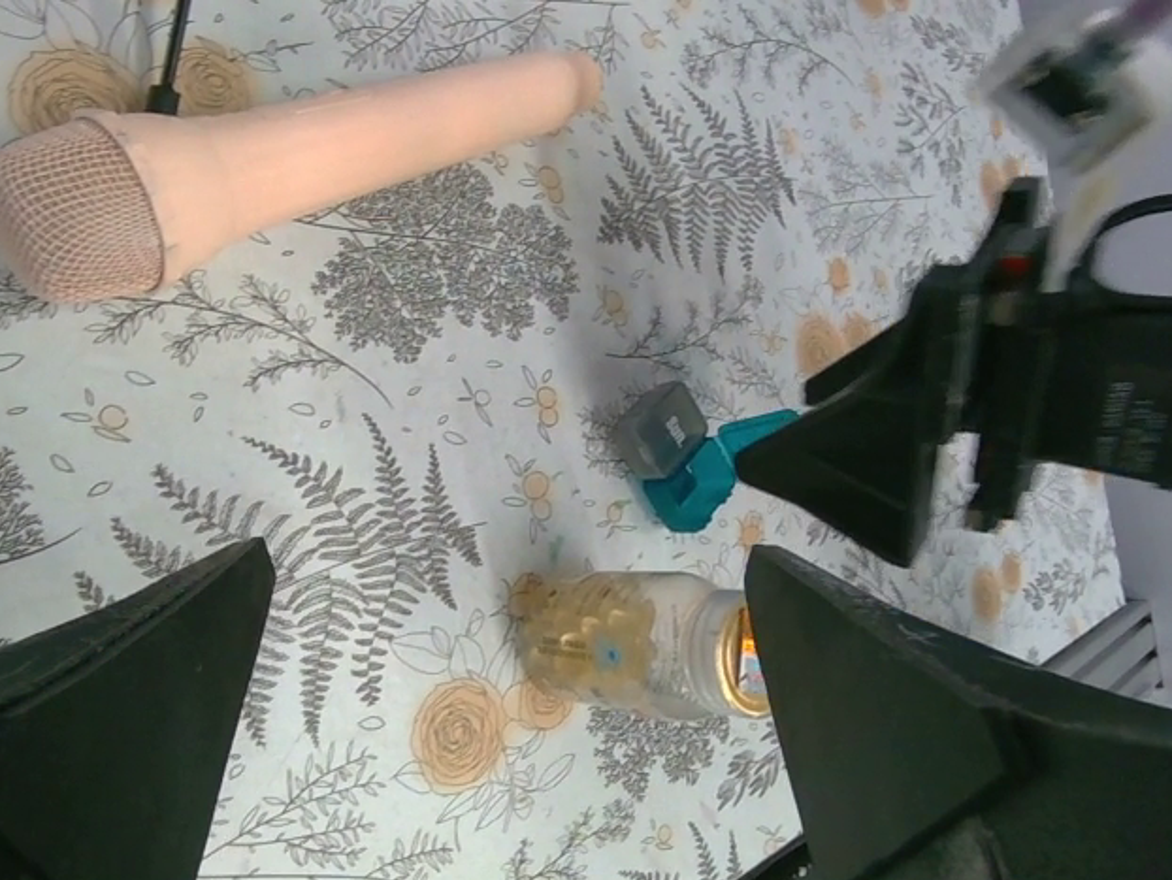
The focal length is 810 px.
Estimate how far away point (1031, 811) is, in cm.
6.8
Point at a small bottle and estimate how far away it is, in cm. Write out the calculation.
Pixel: (637, 641)
Endpoints: (640, 573), (640, 713)
Apparent size = 713 - 573 = 140 px
Actual size ≈ 4.6 cm
Distance from the camera = focal length · actual size / apparent size = 810 · 4.6 / 140 = 26.6 cm
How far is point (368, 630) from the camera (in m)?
0.28
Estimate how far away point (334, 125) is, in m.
0.25
